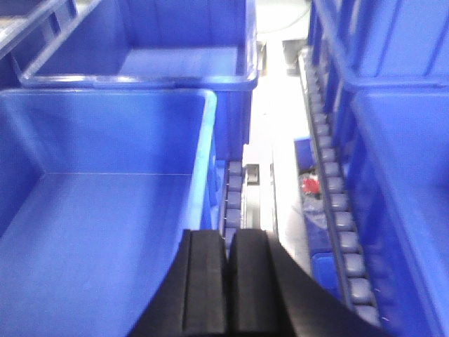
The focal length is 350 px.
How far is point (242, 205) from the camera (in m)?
0.57
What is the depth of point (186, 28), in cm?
86.9
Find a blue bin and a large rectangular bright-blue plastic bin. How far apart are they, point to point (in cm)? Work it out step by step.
Blue bin: pixel (136, 43), depth ≈ 89.8 cm
Large rectangular bright-blue plastic bin: pixel (106, 171), depth ≈ 58.1 cm
Difference in the image plane ≈ 31.7 cm
Depth difference = 89.8 - 58.1 = 31.7 cm
Total distance = sqrt(difference in the image plane^2 + depth difference^2) = sqrt(31.7^2 + 31.7^2) = 44.8 cm
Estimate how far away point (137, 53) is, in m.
0.89
